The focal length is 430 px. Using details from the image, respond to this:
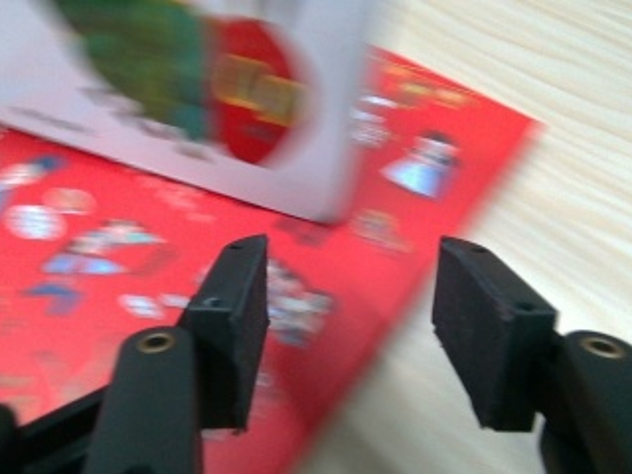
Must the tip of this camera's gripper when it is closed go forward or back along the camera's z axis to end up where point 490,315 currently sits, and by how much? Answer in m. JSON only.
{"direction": "back", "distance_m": 0.040}

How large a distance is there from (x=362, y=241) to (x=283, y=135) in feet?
0.134

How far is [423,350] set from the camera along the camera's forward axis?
0.129 meters

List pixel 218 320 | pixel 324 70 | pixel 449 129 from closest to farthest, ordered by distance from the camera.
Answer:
1. pixel 218 320
2. pixel 324 70
3. pixel 449 129

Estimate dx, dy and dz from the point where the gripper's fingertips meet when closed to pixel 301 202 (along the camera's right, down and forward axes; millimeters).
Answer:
(-12, -17, 21)

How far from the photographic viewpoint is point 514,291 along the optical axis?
0.239 feet

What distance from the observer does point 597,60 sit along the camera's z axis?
200mm

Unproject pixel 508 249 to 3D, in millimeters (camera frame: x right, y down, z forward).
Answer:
(66, 4, 147)

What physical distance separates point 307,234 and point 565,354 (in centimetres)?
8.5

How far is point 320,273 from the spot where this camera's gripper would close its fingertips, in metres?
0.018

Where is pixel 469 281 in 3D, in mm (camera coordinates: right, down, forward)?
(29, 8, 81)

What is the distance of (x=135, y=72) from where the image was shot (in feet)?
0.399

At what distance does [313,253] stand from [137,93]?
7.1cm

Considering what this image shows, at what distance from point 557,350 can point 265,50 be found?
90mm

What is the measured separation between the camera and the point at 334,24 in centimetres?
9.7

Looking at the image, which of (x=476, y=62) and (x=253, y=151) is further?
(x=476, y=62)

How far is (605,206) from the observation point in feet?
0.516

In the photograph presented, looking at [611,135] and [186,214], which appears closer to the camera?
[186,214]

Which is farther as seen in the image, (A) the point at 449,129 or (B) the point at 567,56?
(B) the point at 567,56

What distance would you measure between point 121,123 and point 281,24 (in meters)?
0.066

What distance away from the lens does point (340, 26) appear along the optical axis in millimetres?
97

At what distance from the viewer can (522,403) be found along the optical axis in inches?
2.85

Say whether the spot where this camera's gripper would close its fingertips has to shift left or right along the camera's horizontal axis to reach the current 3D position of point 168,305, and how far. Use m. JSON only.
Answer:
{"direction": "left", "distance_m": 0.049}

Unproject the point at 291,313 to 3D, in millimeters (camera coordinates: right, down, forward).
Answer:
(-7, 22, 122)

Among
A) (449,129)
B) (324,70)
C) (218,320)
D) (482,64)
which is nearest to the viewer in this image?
(218,320)

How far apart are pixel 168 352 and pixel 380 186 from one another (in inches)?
3.94

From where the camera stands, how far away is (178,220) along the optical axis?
0.452 ft
